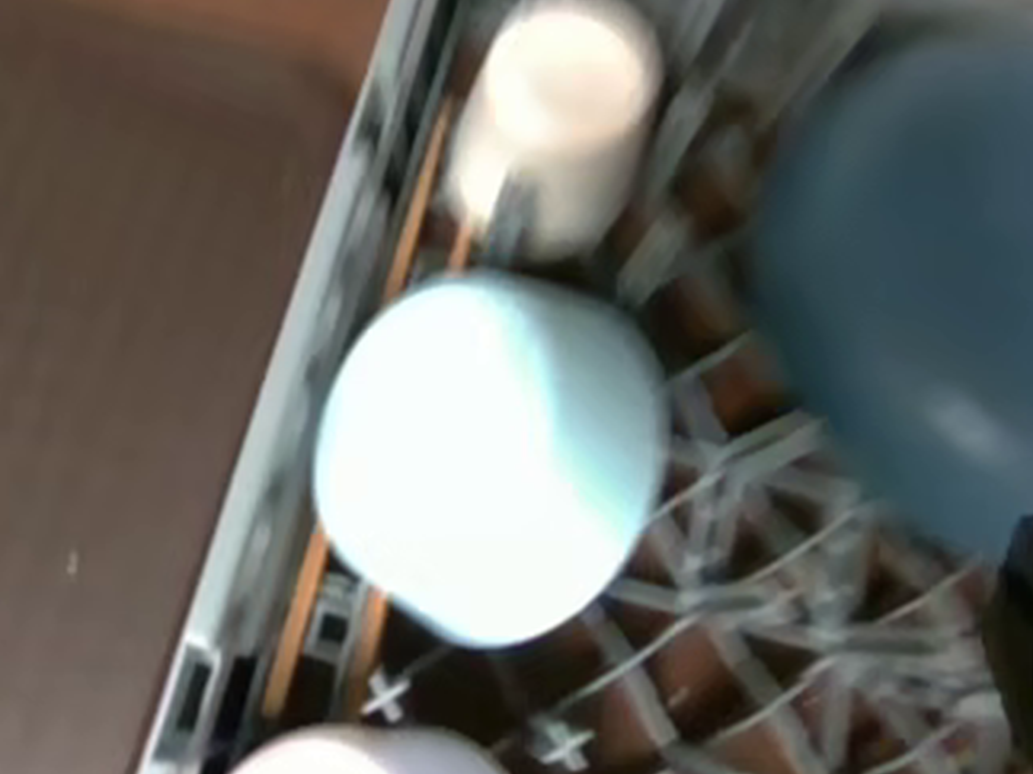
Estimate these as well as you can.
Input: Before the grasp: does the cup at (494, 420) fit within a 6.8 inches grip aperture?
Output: yes
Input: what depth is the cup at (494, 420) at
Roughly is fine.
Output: roughly 30 centimetres
